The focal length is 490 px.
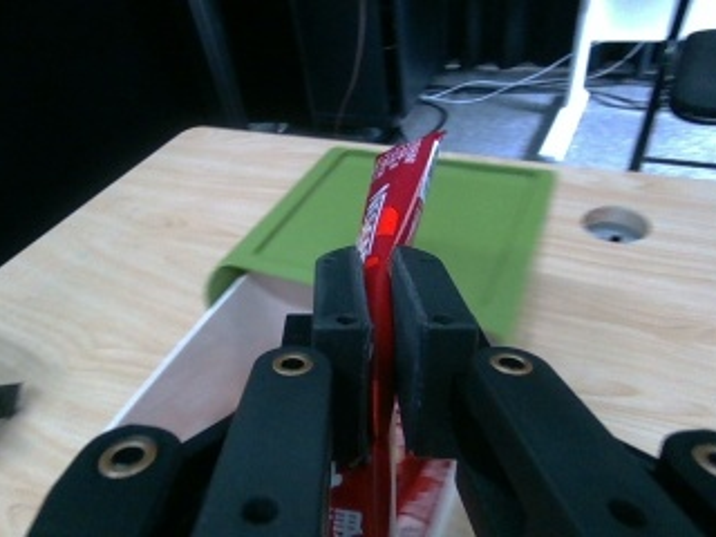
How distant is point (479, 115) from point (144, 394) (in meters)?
1.862

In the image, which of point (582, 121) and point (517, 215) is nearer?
point (517, 215)

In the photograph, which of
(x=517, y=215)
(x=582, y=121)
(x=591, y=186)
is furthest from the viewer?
(x=582, y=121)

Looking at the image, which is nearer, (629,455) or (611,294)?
(629,455)

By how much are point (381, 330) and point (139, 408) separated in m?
0.154

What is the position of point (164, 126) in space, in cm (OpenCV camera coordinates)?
(-55.9, -41.0, 136.5)

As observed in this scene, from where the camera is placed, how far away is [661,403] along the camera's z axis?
0.297m

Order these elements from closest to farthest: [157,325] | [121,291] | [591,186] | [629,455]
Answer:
[629,455] < [157,325] < [121,291] < [591,186]

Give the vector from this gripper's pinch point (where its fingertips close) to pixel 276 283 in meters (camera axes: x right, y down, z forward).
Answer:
(-0.044, 0.001, 0.138)

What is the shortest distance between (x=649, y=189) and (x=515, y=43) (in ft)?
6.046

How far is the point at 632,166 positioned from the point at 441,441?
1171 mm

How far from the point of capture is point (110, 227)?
51.8 centimetres

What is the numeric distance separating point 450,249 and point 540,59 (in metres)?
2.133

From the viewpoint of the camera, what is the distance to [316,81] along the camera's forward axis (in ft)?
5.145

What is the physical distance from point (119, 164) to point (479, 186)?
1207 millimetres

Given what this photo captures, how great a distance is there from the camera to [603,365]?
320mm

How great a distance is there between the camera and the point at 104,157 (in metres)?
1.183

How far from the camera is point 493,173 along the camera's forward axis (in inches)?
10.83

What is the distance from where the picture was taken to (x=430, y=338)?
0.075 m

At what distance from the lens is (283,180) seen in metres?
0.543

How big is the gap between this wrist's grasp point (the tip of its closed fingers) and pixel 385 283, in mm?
13

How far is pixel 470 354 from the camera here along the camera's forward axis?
0.076m

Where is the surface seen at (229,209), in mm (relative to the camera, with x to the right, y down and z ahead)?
(-138, -63, 512)

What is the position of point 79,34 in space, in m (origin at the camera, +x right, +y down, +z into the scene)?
(-0.642, -0.539, 1.071)

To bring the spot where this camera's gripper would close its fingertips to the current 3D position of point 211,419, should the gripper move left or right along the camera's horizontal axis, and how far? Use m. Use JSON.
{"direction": "left", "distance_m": 0.077}

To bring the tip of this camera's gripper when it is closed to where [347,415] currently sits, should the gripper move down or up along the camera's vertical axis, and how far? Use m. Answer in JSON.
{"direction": "down", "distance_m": 0.017}

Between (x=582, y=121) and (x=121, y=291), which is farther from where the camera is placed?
(x=582, y=121)
